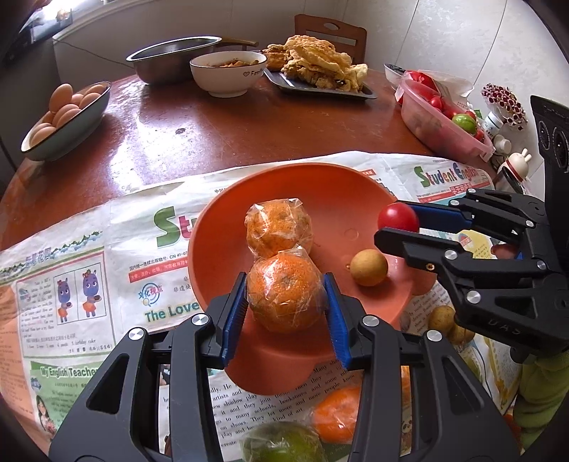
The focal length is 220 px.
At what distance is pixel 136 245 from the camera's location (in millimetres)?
133

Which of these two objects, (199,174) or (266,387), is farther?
(199,174)

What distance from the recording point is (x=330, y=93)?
0.308m

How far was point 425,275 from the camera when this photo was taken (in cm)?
12.9

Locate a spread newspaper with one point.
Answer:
[89,284]

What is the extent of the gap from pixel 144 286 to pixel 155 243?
3.2cm

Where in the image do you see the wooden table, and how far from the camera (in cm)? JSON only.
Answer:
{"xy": [249, 128], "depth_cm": 23.3}

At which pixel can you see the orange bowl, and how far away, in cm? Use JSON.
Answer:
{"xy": [228, 249], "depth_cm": 13.7}

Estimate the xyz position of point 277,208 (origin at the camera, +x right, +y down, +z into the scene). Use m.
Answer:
(-0.004, -0.012, 0.128)

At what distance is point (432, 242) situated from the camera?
10.0cm

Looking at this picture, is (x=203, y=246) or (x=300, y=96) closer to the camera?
(x=203, y=246)

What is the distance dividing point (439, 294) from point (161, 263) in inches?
8.79

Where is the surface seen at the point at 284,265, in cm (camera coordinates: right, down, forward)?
(0.0, 1.7, 10.0)

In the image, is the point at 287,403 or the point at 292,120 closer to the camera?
the point at 287,403

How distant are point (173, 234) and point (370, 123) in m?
0.304

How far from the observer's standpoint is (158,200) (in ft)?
0.500

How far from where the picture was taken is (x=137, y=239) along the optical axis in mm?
135

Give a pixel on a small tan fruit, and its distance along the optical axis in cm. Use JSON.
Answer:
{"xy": [369, 267], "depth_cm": 13.2}

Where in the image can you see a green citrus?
[285,444]

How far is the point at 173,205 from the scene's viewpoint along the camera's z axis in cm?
15.4

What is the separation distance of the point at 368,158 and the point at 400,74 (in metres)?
0.480

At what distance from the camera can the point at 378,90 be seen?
0.405m
